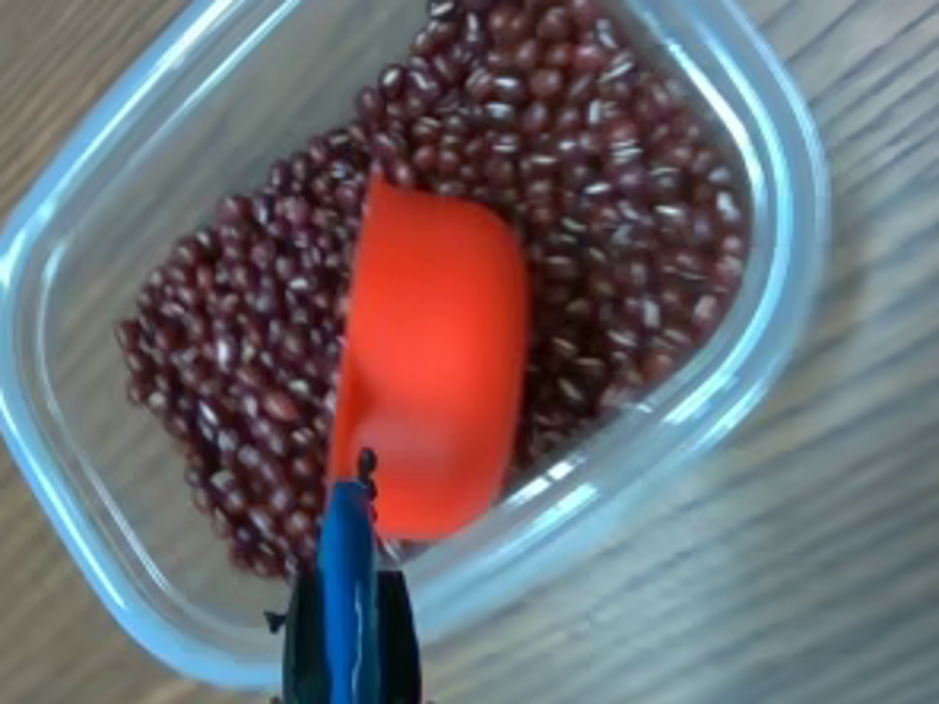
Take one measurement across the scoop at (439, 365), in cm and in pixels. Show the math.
Physical size: about 2.9 cm
Edges: (345, 353), (521, 377)
Size in pixels = sqrt((521 - 345)^2 + (377 - 353)^2) = 178 px
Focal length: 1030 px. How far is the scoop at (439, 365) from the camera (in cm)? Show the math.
Depth = focal length * physical size / size in pixels = 1030 * 2.9 / 178 = 16.8 cm
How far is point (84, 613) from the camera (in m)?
0.310
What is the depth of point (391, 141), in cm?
22.4
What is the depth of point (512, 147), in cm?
21.5
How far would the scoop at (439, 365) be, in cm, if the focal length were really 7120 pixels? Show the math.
Depth = focal length * physical size / size in pixels = 7120 * 2.9 / 178 = 116.0 cm
